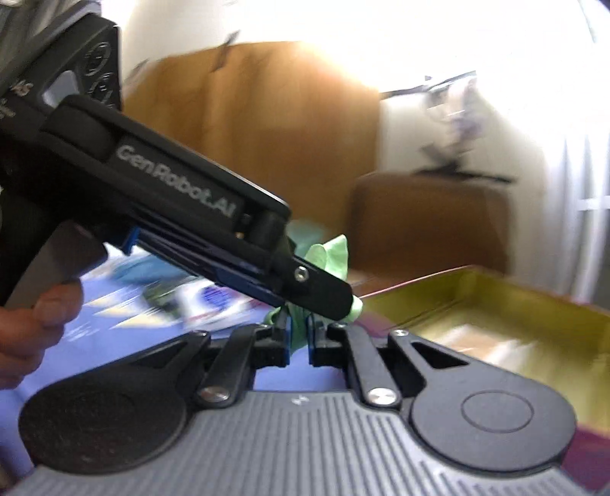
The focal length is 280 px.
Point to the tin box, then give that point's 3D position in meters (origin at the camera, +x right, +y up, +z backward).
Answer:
(492, 301), at (0.317, -0.090, -0.377)

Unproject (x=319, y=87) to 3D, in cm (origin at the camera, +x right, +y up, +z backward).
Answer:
(4.9, 34.0, -54.6)

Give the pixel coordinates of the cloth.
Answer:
[331, 253]

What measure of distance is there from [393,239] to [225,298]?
34.4cm

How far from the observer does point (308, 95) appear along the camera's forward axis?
55.5 cm

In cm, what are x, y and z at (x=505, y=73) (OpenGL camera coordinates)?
(48.8, 40.2, -43.6)

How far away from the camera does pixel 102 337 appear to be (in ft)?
0.78

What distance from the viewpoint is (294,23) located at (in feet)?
1.75

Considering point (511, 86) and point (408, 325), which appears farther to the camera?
point (511, 86)

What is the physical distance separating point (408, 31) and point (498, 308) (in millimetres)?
608

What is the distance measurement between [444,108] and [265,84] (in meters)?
0.40

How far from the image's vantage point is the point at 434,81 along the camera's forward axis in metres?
0.48

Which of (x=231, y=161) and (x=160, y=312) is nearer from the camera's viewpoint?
(x=160, y=312)

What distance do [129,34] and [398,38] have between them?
33.59 inches

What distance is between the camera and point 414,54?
0.49 m

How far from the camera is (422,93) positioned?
19.66 inches

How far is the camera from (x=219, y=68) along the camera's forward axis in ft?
1.93

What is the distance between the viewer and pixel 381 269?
537mm
